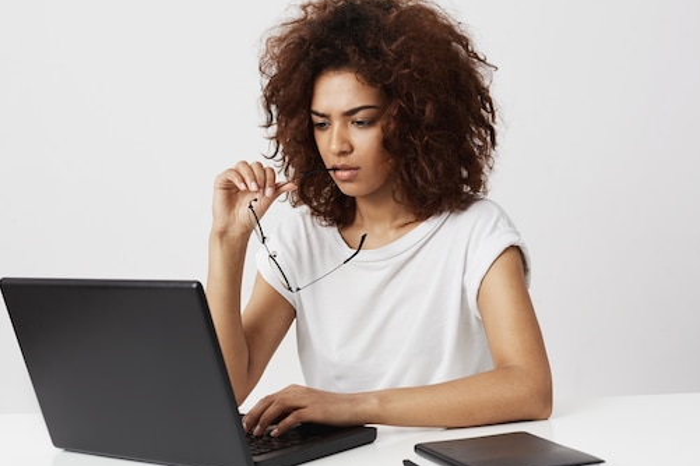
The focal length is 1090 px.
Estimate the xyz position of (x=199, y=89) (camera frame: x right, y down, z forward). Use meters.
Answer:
(-0.46, -0.44, 3.29)

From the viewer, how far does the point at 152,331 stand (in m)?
1.29

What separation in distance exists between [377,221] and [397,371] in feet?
1.03

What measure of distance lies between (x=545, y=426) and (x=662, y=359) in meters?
1.88

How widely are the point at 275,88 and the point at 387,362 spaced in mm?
614

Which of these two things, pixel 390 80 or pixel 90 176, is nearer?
pixel 390 80

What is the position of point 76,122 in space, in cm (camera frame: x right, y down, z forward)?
(-83, -34, 329)

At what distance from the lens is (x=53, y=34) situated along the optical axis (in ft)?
10.8

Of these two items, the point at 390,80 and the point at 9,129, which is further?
the point at 9,129

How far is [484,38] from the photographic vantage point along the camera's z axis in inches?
127

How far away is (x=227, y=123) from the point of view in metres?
3.27

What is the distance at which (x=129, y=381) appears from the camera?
135 cm

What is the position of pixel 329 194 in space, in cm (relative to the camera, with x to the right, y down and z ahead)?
(-4, -8, 228)

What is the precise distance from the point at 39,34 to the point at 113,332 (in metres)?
2.20

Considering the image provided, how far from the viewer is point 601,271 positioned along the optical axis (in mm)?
3287

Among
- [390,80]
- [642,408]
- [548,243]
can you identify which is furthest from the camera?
[548,243]

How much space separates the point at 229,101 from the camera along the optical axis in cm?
328

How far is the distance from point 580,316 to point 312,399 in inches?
76.1

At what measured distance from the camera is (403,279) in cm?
217

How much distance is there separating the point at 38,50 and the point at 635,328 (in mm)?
2014

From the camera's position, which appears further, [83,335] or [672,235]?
[672,235]

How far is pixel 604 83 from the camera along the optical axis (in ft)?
10.7

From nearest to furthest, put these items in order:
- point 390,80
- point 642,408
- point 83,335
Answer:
point 83,335 → point 642,408 → point 390,80
